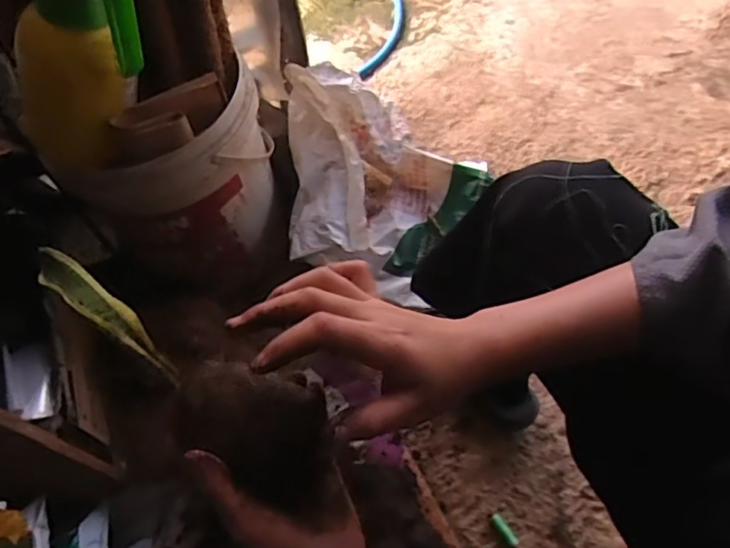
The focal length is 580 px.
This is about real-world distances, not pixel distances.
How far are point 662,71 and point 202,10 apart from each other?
101.4 centimetres

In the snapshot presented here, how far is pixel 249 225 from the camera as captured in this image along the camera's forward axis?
930 millimetres

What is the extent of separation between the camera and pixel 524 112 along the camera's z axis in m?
1.224

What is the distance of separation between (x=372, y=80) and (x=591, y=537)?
0.991m

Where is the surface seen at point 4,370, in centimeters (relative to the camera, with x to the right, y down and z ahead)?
(-45.2, 12.1, 73.1)

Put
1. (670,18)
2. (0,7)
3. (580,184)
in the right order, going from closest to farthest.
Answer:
(580,184) < (0,7) < (670,18)

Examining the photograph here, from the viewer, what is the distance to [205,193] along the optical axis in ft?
2.691

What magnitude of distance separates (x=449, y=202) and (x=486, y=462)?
0.455m

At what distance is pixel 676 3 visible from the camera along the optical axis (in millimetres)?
1393

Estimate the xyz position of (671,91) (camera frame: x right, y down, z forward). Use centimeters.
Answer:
(64.9, -38.7, 123.5)

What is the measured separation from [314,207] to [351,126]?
18.5cm

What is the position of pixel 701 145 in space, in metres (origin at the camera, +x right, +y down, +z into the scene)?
(0.672, -0.257, 1.165)

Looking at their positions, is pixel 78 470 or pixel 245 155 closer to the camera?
pixel 78 470

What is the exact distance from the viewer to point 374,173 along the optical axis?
105.5 cm

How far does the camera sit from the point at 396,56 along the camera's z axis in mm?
1359

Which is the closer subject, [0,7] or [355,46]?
[0,7]

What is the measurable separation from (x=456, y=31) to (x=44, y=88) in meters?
0.990

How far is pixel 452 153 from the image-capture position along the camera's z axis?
3.863 ft

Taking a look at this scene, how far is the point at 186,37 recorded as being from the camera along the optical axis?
73.1 cm

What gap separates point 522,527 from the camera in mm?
808

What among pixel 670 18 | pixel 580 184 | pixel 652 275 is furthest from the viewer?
pixel 670 18

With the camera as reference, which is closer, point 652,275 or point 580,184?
point 652,275

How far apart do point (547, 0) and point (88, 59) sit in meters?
1.147
